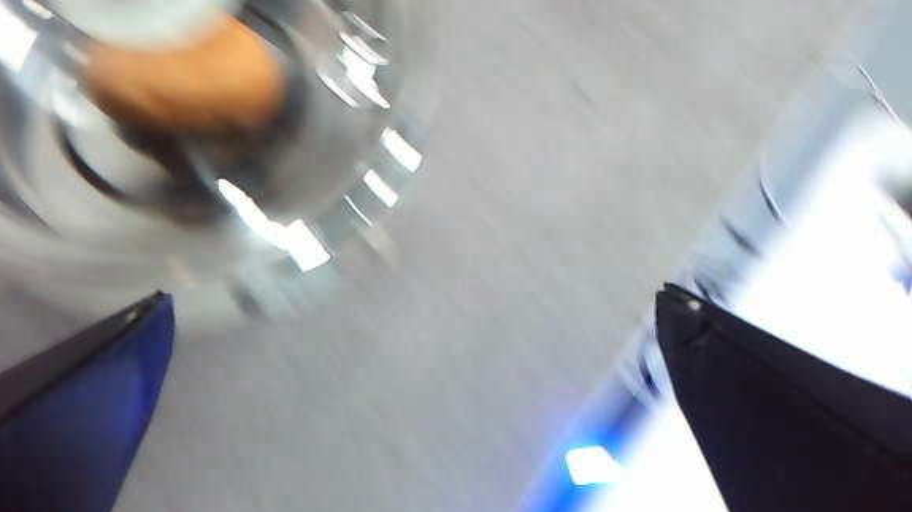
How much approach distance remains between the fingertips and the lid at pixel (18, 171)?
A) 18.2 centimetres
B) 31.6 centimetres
A
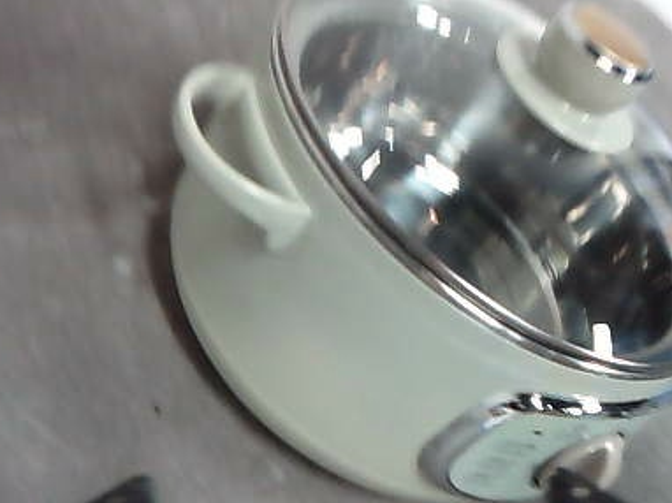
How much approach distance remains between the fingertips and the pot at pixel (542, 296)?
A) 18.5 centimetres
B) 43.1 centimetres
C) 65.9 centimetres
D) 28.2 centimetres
D
